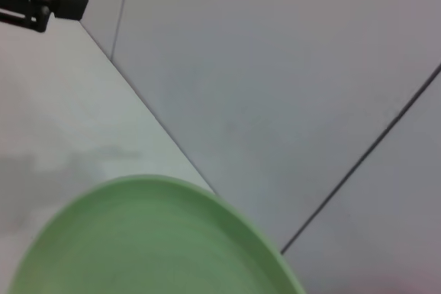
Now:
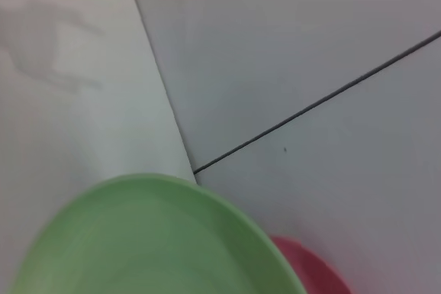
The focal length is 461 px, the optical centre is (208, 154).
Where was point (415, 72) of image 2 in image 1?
[437, 103]
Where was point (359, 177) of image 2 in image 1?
[432, 220]
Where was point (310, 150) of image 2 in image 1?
[372, 209]
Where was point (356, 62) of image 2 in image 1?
[377, 113]
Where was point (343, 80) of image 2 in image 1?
[373, 133]
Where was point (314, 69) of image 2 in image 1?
[342, 133]
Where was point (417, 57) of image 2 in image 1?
[432, 89]
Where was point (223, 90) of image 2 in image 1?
[267, 179]
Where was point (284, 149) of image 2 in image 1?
[347, 215]
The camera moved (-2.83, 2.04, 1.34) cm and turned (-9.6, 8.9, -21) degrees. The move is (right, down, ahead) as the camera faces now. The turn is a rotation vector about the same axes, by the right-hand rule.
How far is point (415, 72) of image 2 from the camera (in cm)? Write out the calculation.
Match in image 1: (437, 103)
Lens distortion: small
Without the rotation = (437, 103) rotated by (9.6, -8.9, 21) degrees = (374, 100)
Parallax in x = 374 - 415 = -41 px
Pixels from centre = 374 - 208 = 166 px
Depth = (focal length * move right - pixels from centre * move ahead) / parallax = (461 * (-2.83) - 166 * 1.34) / (-41) = (-1304.63 - 222.44) / (-41) = -1527.07 / (-41) = 37.2 cm
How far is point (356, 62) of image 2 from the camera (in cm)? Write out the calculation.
Match in image 1: (377, 113)
Lens distortion: small
Without the rotation = (377, 113) rotated by (9.6, -8.9, 21) degrees = (320, 88)
Parallax in x = 320 - 356 = -36 px
Pixels from centre = 320 - 208 = 112 px
Depth = (focal length * move right - pixels from centre * move ahead) / parallax = (461 * (-2.83) - 112 * 1.34) / (-36) = (-1304.63 - 150.08) / (-36) = -1454.71 / (-36) = 40.4 cm
